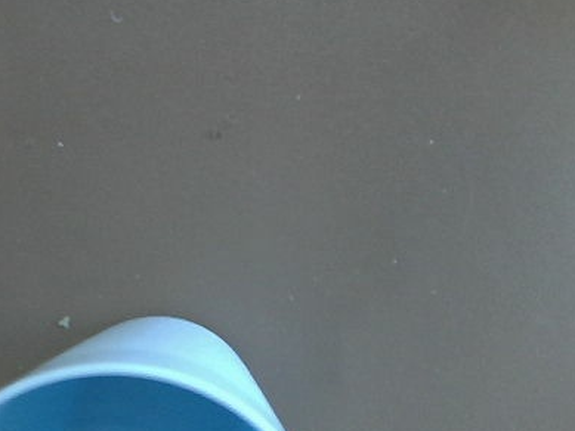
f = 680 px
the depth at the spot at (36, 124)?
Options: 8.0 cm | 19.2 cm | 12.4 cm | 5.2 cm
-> 19.2 cm
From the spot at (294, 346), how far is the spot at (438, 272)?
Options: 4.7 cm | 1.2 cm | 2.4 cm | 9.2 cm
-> 4.7 cm
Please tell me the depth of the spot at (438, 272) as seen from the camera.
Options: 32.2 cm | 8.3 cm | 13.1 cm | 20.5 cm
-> 20.5 cm
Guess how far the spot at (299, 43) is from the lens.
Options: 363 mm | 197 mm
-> 197 mm
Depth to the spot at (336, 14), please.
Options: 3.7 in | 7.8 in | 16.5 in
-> 7.8 in
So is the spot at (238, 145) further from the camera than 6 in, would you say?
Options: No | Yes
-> Yes
